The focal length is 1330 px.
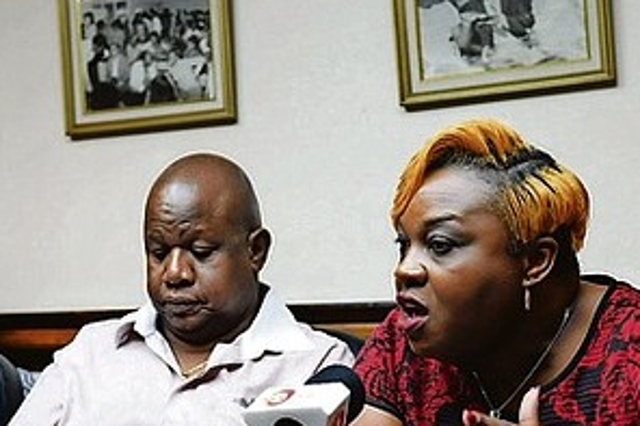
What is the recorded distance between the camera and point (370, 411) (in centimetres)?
185

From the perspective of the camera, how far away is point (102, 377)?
8.39 ft

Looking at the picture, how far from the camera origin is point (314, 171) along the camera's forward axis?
11.8ft

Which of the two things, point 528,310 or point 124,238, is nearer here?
point 528,310

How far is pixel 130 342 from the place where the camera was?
2.64m

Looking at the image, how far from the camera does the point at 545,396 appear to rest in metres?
1.72

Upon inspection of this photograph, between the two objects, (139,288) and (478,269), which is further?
(139,288)

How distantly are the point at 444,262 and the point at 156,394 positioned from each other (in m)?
0.96

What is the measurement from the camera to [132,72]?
3819mm

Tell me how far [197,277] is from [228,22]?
4.34 ft

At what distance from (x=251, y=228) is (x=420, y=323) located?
93 centimetres

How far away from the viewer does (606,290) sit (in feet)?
5.97

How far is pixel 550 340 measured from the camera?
178cm

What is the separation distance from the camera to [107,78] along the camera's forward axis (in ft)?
12.6

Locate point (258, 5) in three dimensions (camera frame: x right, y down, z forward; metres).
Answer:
(-0.17, -0.57, 3.69)

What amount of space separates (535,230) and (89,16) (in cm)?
242

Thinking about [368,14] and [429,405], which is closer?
[429,405]

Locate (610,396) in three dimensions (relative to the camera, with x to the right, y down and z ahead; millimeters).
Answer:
(361, 229, 1661)

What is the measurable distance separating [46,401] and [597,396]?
1263mm

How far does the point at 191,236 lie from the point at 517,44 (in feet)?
3.95

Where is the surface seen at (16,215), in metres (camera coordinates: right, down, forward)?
(-0.91, 0.01, 3.97)
